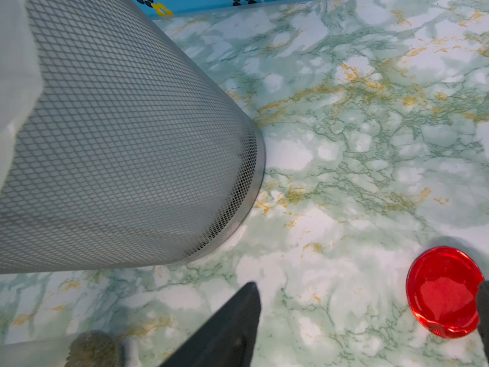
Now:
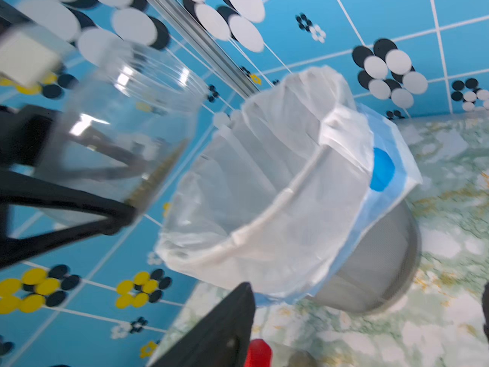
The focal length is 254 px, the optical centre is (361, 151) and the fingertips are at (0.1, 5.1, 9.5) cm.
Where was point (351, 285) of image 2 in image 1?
[126, 234]
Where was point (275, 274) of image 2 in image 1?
out of view
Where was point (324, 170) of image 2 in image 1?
out of view
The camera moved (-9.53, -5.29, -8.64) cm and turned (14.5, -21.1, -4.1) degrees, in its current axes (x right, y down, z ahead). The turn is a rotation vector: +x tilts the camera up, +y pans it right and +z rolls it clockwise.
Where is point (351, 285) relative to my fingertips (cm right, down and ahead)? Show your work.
Match in image 1: (126, 234)
Lens distortion: small
With the camera's turn undone = (126, 234) rotated by (-14.5, 21.1, 4.1) degrees = (241, 271)
Disparity in x = 241 - 351 = -110 px
Pixels from centre = 241 - 361 = -120 px
Depth = (focal length · move right - pixels from centre · move ahead) / disparity = (254 · (-9.53) - (-120) · (-8.64)) / (-110) = (-2420.62 - 1036.8) / (-110) = -3457.42 / (-110) = 31.4 cm
Right of the camera ≈ -1.3 cm
Down from the camera ≈ 15.5 cm
Offset = (right, down, depth) - fingertips = (-1.3, 15.5, 31.4) - (0.1, 5.1, 9.5) = (-1.4, 10.4, 21.9) cm
Would the fingertips close on that exact spot? no
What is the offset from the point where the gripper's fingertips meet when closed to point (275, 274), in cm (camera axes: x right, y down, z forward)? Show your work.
Match in image 1: out of view, so can't triangulate
Depth ≈ 22.2 cm
Right of the camera ≈ -7.6 cm
Down from the camera ≈ 10.0 cm
Offset = (right, down, depth) - fingertips = (-7.6, 10.0, 22.2) - (0.1, 5.1, 9.5) = (-7.7, 4.9, 12.7) cm
Would the fingertips close on that exact spot? no
